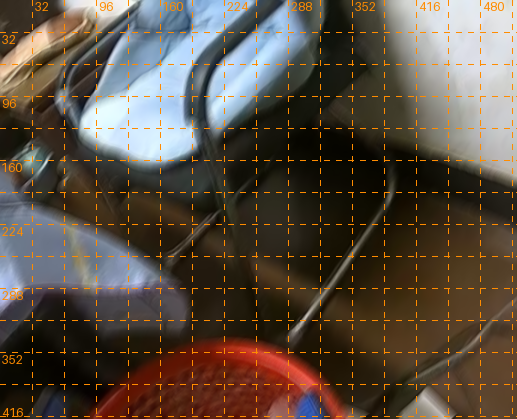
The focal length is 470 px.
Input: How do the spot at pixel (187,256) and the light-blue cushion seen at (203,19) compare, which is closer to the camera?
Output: light-blue cushion seen at (203,19)
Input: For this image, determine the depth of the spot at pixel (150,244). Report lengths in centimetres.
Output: 133.8
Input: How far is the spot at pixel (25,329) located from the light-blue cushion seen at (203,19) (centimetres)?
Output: 86.0
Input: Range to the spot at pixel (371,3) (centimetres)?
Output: 81.4
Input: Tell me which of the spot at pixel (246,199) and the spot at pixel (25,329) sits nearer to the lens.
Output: spot at pixel (25,329)
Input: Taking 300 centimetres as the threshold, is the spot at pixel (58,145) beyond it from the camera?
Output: no
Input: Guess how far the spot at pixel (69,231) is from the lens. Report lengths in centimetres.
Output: 24.8
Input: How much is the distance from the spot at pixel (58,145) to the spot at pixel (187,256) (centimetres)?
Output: 59.4
